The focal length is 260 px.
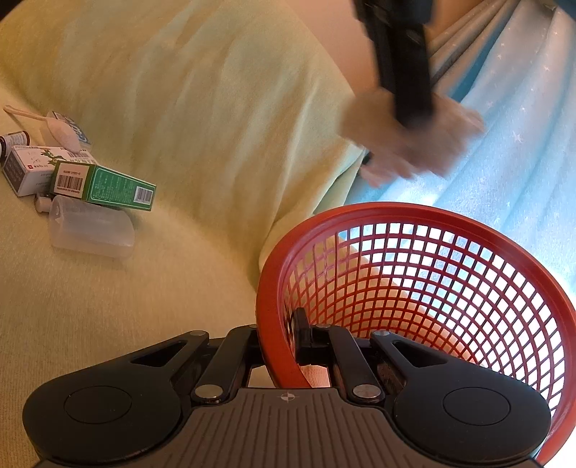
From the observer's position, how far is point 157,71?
1.063 ft

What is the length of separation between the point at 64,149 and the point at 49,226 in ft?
0.401

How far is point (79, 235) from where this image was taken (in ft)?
0.641

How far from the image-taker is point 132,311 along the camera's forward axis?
20.6 cm

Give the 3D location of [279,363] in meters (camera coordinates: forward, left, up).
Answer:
(0.079, 0.002, -0.037)

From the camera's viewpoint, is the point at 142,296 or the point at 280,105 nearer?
the point at 142,296

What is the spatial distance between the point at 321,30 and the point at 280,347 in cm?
92.6

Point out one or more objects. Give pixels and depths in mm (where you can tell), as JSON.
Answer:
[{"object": "green box", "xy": [104, 185], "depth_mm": 217}, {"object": "spoon", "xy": [54, 128]}, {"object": "small bottle", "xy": [13, 140]}, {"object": "clear plastic container", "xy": [90, 226]}, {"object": "white box", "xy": [26, 166]}, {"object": "yellow-green blanket", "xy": [179, 107], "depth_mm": 367}]

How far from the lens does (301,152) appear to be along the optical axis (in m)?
0.493

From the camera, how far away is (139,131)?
0.359 m

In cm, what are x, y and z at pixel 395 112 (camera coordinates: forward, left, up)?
(8.5, -3.9, 4.7)

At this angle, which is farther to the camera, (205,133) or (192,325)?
(205,133)

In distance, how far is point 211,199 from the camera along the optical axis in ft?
1.552

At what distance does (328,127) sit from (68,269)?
49.5 centimetres

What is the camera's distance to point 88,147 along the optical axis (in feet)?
0.975

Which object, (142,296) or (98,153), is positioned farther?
(98,153)

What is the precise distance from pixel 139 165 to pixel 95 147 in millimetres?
84

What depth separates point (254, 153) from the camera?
460mm
